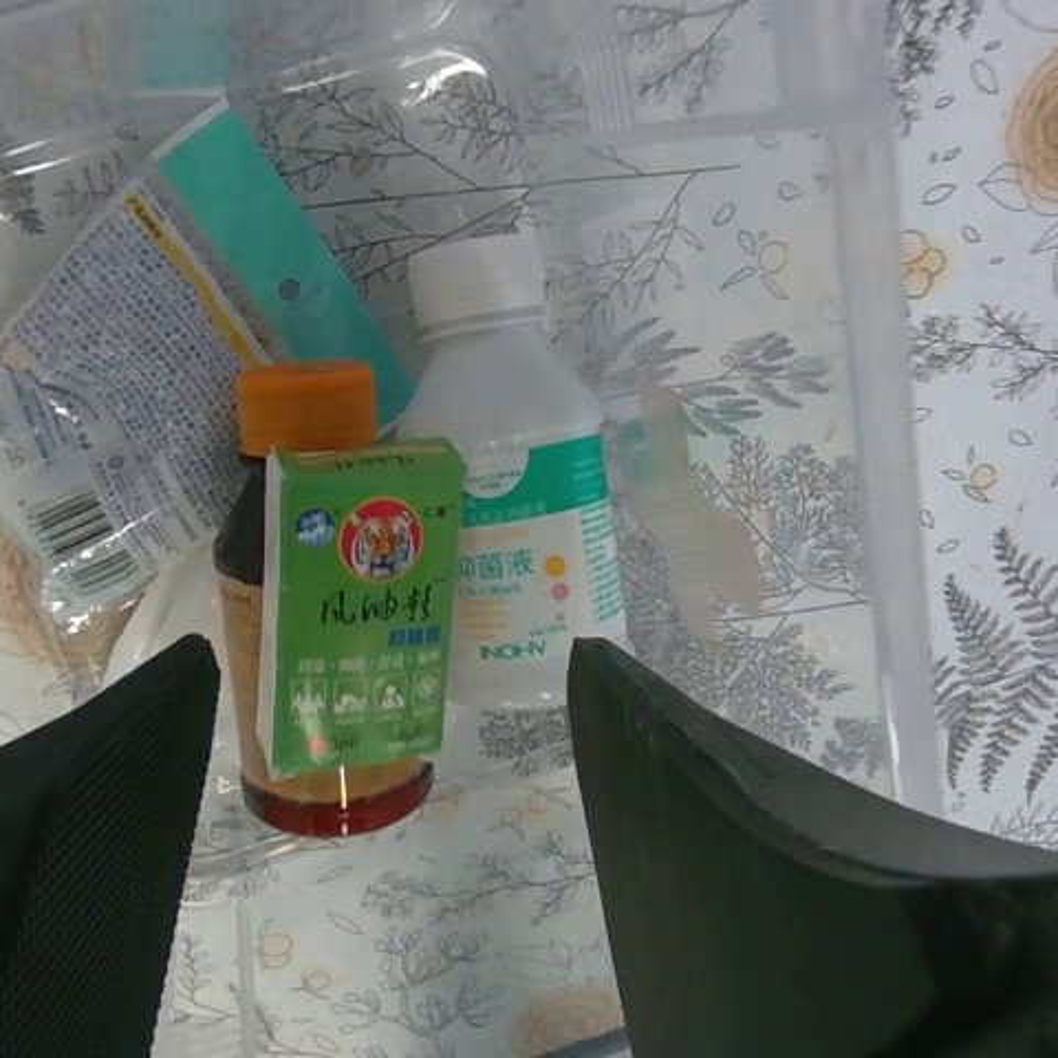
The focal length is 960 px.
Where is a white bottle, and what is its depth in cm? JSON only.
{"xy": [501, 397], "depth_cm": 19.8}
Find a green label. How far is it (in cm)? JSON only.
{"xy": [364, 505], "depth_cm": 16.4}
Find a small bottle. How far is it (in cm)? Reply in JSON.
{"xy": [307, 402], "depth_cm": 19.0}
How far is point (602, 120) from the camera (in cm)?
22.1
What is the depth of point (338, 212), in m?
0.219
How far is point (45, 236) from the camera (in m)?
0.211
